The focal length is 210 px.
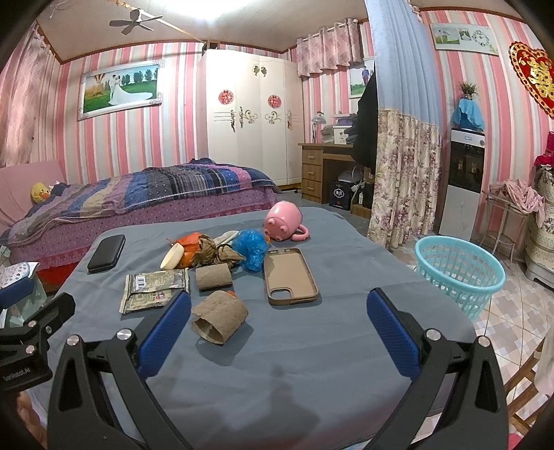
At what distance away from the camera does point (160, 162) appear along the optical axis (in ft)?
8.742

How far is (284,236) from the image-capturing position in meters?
0.466

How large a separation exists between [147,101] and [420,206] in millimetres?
3482

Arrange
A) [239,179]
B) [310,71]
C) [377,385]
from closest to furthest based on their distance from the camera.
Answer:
1. [377,385]
2. [239,179]
3. [310,71]

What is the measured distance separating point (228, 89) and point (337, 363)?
299.3 cm

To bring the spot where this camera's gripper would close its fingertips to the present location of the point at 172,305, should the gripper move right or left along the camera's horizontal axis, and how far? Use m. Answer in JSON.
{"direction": "left", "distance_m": 0.052}

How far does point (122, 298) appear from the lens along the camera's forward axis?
26.3 cm

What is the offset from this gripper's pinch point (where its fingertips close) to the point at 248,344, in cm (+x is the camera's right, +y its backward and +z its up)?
(-3.5, -9.2, -10.0)

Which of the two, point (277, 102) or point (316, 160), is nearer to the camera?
point (316, 160)

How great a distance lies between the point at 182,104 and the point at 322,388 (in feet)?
11.208

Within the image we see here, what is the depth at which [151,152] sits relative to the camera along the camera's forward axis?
2543 mm

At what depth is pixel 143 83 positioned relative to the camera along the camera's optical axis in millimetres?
2078

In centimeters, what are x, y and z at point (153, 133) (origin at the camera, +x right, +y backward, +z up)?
(-177.5, -247.1, 134.0)

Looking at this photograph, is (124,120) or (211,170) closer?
(211,170)

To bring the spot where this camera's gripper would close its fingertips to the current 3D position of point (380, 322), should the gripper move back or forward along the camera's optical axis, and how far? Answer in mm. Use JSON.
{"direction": "back", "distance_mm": 40}

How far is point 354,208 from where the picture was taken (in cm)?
218.9

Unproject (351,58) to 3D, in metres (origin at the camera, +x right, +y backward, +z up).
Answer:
(0.932, -1.954, 2.144)

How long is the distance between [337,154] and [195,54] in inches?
106.54

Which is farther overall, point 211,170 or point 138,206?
point 211,170

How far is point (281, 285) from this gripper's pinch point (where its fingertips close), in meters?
0.203

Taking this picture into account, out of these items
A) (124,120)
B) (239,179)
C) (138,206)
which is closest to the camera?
(138,206)

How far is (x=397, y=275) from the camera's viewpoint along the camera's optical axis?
0.330 metres

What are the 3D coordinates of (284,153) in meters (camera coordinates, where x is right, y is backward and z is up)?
(0.106, -3.101, 1.122)

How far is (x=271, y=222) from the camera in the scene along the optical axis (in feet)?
1.495

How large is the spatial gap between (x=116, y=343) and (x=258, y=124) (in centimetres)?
307.1

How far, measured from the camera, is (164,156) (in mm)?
2678

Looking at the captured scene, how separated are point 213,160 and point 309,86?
195.0cm
